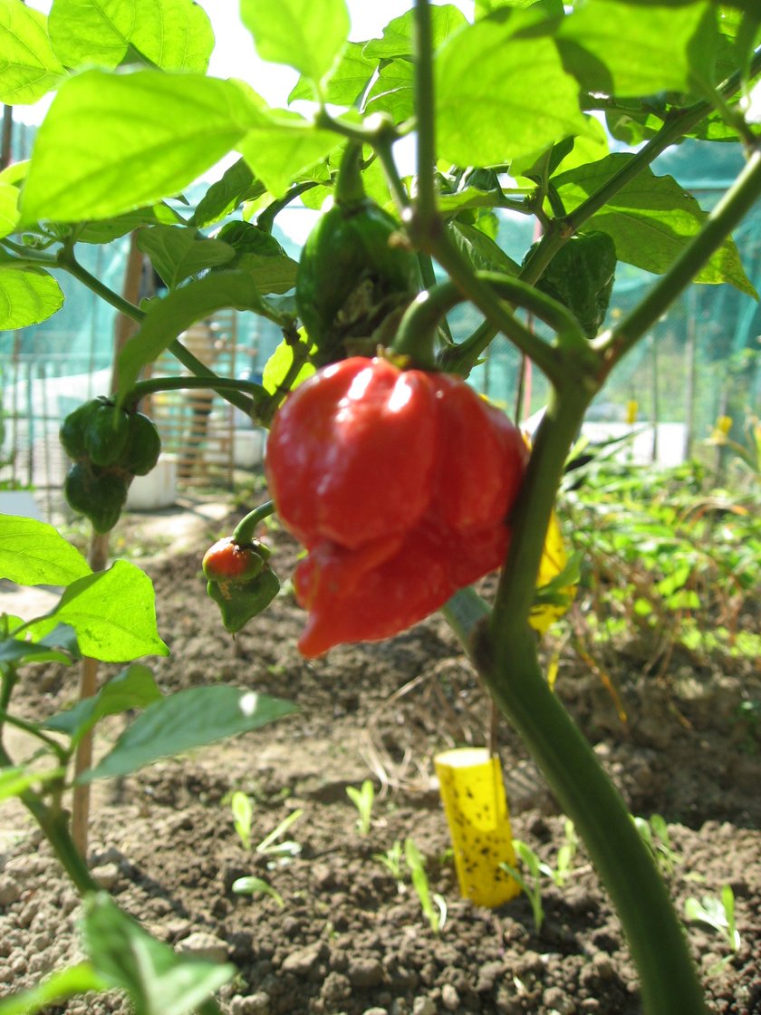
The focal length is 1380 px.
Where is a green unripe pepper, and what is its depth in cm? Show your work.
Pixel: (353, 271)
Endpoints: (341, 358), (357, 151)
Size in pixels = sqrt((357 - 341)**2 + (358 - 151)**2) = 208 px
True size ~ 5.3 cm
Depth = focal length * true size / size in pixels = 1380 * 5.3 / 208 = 35.2 cm
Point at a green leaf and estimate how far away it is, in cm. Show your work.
Pixel: (129, 141)
Endpoints: (25, 184), (251, 92)
Size in pixels = sqrt((251 - 25)**2 + (184 - 92)**2) = 244 px
True size ~ 5.4 cm
Depth = focal length * true size / size in pixels = 1380 * 5.4 / 244 = 30.5 cm
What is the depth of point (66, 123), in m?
0.302
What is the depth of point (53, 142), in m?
0.303
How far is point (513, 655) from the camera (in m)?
0.328
